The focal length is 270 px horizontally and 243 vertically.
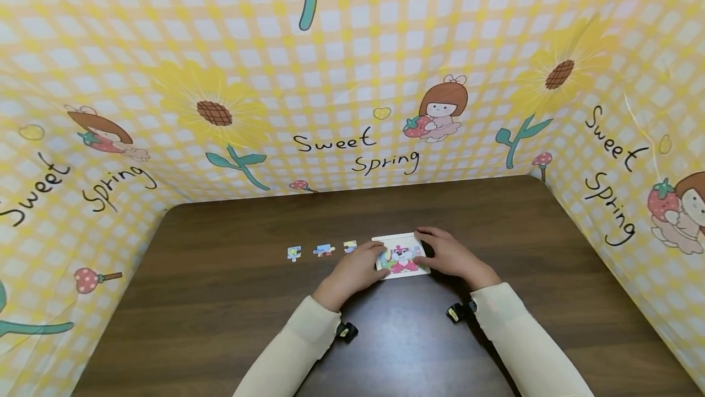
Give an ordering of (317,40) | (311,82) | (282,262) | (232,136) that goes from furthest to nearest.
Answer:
(282,262) > (232,136) > (311,82) > (317,40)

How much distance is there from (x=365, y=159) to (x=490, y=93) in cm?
27.8

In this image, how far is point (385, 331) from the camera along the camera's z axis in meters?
0.483

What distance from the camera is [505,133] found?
59.6cm

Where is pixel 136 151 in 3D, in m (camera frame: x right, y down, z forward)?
(-0.454, -0.104, 0.535)

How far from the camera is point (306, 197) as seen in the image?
74.2 centimetres

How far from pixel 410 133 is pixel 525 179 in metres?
0.404

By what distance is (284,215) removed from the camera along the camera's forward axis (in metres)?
0.691

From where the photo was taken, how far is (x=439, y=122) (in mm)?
540

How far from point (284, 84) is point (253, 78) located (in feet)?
0.149

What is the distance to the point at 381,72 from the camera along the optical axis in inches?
16.75

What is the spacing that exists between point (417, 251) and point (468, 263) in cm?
13.2

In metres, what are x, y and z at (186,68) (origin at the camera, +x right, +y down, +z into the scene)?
(-0.262, -0.213, 0.396)

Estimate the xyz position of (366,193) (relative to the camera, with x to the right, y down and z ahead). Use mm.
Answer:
(9, -16, 753)

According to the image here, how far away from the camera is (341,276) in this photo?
46.5cm

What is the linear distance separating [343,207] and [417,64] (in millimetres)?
411

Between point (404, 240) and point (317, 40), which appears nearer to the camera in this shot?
point (317, 40)

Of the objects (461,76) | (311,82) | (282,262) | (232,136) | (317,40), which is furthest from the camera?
(282,262)

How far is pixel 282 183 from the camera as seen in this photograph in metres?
0.675

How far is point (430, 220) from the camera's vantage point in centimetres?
65.1

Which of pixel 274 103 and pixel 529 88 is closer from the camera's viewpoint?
pixel 274 103

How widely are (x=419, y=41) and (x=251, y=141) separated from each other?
13.99 inches

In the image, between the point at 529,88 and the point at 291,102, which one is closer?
the point at 291,102
